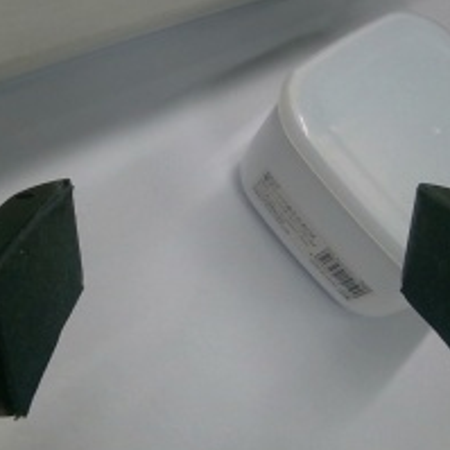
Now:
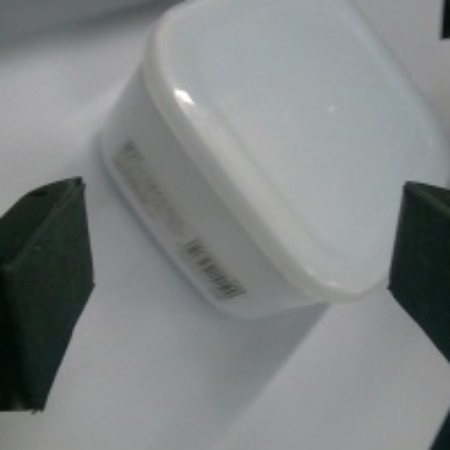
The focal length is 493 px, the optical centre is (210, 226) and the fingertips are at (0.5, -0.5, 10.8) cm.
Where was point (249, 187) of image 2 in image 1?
[370, 201]
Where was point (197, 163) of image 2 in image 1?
[326, 184]
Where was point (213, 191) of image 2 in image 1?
[340, 206]
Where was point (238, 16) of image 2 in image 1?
[351, 57]
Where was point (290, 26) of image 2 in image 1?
[396, 60]
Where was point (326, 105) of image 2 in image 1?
[432, 126]
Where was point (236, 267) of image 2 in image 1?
[361, 270]
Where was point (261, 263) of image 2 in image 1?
[385, 264]
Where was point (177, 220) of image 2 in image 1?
[310, 234]
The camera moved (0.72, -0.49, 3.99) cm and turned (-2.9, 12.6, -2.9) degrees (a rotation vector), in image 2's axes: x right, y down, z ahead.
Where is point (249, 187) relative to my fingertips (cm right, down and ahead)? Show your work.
In image 1: (370, 201)
Lens distortion: small
Without the rotation = (370, 201) rotated by (2.9, -12.6, 2.9) degrees = (258, 183)
Parallax in x = 258 - 249 = 9 px, too small to triangulate
Depth by eye ≈ 14.6 cm
Right of the camera = (x - centre x) * depth / focal length = (249 - 210) * 14.6 / 493 = 1.2 cm
Down from the camera = (y - centre y) * depth / focal length = (187 - 226) * 14.6 / 493 = -1.2 cm
Offset = (right, down, depth) - fingertips = (1.2, -1.2, 14.6) - (0.5, -0.5, 10.8) = (0.7, -0.7, 3.8) cm
Between the fingers? no
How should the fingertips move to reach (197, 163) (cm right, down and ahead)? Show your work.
In image 1: (326, 184)
Lens distortion: small
Without the rotation = (326, 184) rotated by (2.9, -12.6, 2.9) degrees = (218, 163)
Parallax in x = 218 - 197 = 21 px
Pixels from centre = 218 - 210 = 8 px
Depth = (focal length * move right - pixels from centre * move ahead) / parallax = (493 * 0.72 - 8 * 3.99) / 21 = (354.96 - 31.92) / 21 = 323.04 / 21 = 15.4 cm
Right of the camera = (x - centre x) * depth / focal length = (197 - 210) * 15.4 / 493 = -0.4 cm
Down from the camera = (y - centre y) * depth / focal length = (163 - 226) * 15.4 / 493 = -2.0 cm
Offset = (right, down, depth) - fingertips = (-0.4, -2.0, 15.4) - (0.5, -0.5, 10.8) = (-0.9, -1.5, 4.6) cm
Between the fingers? no
